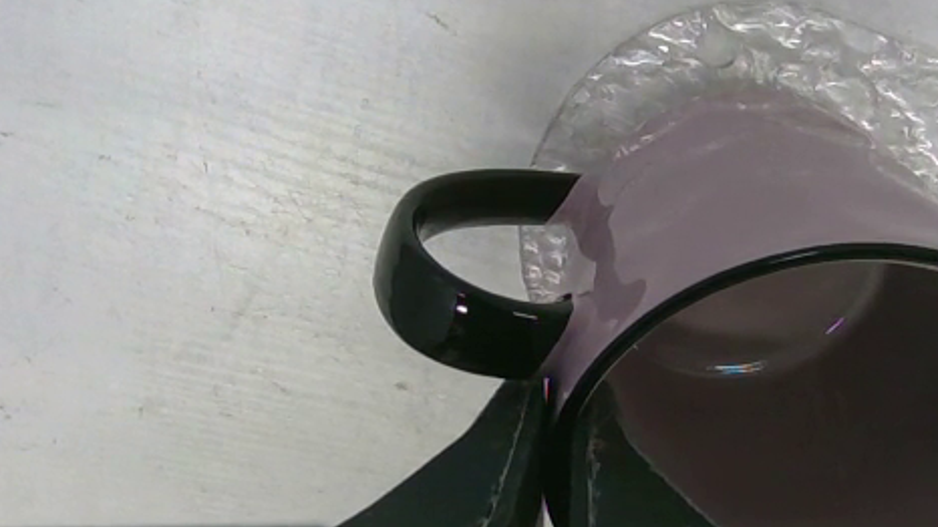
How far away from the fingertips is the mauve cup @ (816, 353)?
Answer:
Approximately 0.081 m
